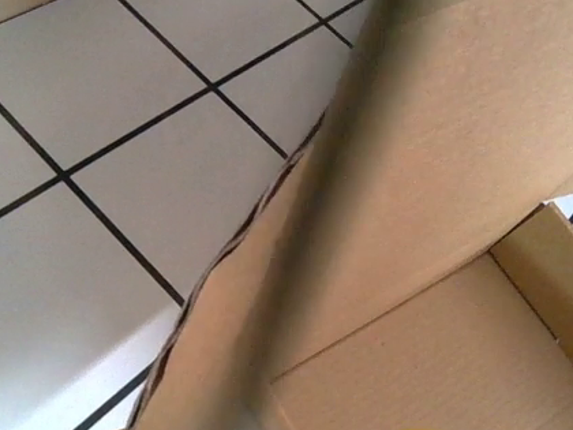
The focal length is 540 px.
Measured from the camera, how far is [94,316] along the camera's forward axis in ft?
0.76

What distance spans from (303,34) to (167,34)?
0.09 meters

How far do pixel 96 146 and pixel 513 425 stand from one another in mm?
247

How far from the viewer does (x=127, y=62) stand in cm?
30.5

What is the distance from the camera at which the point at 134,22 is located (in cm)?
32.0

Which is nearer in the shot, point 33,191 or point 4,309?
point 4,309

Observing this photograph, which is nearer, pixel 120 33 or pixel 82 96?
pixel 82 96

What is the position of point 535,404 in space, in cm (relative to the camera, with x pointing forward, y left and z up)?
(26.4, -12.4, -9.4)

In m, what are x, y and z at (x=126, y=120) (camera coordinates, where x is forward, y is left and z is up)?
(0.285, 0.084, 0.049)

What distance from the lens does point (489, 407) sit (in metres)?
0.26

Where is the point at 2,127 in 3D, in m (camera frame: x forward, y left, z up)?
(0.263, 0.140, 0.043)

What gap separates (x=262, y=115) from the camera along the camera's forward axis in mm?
311

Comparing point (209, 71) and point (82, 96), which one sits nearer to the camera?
point (82, 96)

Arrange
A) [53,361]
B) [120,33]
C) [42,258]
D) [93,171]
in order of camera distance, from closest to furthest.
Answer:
1. [53,361]
2. [42,258]
3. [93,171]
4. [120,33]

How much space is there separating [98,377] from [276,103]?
7.12 inches

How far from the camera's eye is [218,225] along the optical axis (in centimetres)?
26.9

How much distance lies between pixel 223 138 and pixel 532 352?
0.20 m

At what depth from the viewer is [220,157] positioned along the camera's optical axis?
0.949 ft

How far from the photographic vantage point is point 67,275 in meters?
0.24

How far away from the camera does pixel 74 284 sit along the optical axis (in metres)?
0.23

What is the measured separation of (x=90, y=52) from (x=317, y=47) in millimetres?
137

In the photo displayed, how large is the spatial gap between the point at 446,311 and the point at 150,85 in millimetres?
199

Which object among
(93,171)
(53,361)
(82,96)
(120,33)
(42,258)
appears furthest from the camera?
(120,33)
